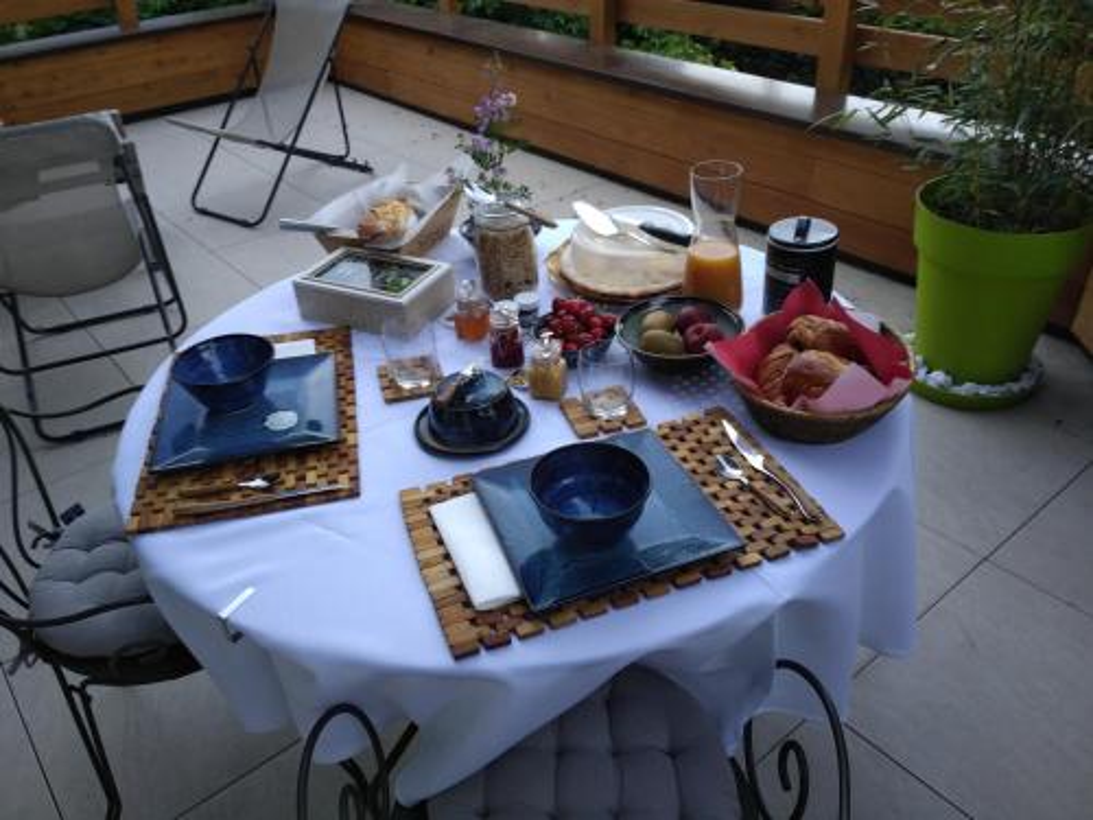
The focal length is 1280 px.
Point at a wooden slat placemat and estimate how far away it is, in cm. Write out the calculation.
Location: (707, 477)
Edge pixels: (431, 591), (807, 495)
Size in pixels = sqrt((807 - 431)^2 + (591 - 495)^2) = 388 px
Physical size ≈ 43.7 cm
Distance = focal length * physical size / size in pixels = 1280 * 43.7 / 388 = 144.2 cm
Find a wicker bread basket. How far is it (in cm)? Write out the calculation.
Location: (818, 420)
Edge pixels: (759, 423), (906, 394)
Size in pixels = sqrt((906 - 759)^2 + (423 - 394)^2) = 150 px
Physical size ≈ 18.1 cm
Distance = focal length * physical size / size in pixels = 1280 * 18.1 / 150 = 154.5 cm
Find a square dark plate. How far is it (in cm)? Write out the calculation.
Location: (615, 563)
Edge pixels: (499, 539), (724, 519)
Size in pixels = sqrt((724 - 499)^2 + (539 - 519)^2) = 226 px
Physical size ≈ 25.3 cm
Distance = focal length * physical size / size in pixels = 1280 * 25.3 / 226 = 143.3 cm
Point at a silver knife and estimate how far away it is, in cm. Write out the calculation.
Location: (254, 499)
Edge pixels: (175, 512), (348, 486)
Size in pixels = sqrt((348 - 175)^2 + (512 - 486)^2) = 175 px
Physical size ≈ 20.8 cm
Distance = focal length * physical size / size in pixels = 1280 * 20.8 / 175 = 152.1 cm
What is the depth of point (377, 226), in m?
1.974
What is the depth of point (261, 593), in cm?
141.2
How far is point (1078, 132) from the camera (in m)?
2.345
